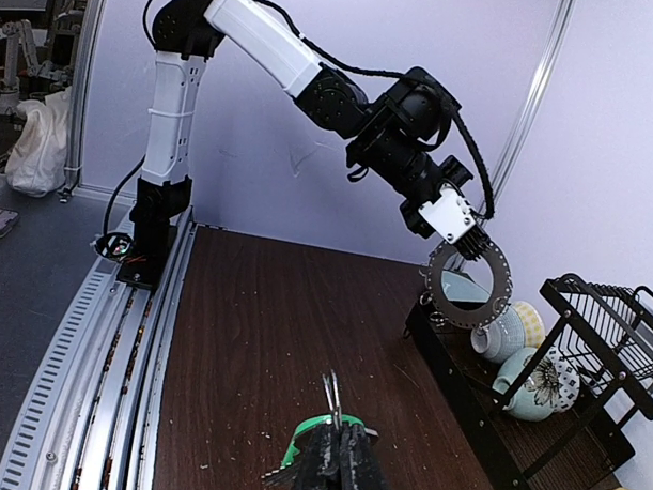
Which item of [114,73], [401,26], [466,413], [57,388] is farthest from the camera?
[401,26]

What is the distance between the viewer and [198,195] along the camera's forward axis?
76.9 centimetres

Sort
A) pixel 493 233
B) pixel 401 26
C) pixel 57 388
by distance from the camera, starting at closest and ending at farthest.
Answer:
pixel 57 388 < pixel 401 26 < pixel 493 233

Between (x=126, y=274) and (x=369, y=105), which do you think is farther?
(x=126, y=274)

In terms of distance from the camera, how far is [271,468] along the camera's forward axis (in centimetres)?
33.6

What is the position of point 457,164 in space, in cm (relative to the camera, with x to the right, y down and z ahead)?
(15.9, -9.8, 41.2)

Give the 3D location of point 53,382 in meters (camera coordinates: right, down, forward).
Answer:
(-0.314, 0.157, 0.314)

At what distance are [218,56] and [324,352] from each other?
58.3 cm

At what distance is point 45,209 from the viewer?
574 mm

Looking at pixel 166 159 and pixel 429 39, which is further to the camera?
pixel 429 39

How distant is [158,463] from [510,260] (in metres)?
0.826

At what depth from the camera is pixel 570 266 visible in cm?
63.5

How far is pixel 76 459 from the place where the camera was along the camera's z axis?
0.256 metres

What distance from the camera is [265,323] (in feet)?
1.777

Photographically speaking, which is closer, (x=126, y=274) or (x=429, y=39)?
(x=126, y=274)

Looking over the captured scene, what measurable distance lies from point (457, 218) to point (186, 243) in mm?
500

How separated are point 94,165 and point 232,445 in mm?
660

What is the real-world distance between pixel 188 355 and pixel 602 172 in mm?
811

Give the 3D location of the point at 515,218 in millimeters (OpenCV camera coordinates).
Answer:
(468, -65, 812)

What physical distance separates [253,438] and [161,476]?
0.115 metres

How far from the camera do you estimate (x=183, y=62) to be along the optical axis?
1.340 feet

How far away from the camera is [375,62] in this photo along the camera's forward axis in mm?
690

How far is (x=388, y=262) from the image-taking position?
84.8 cm
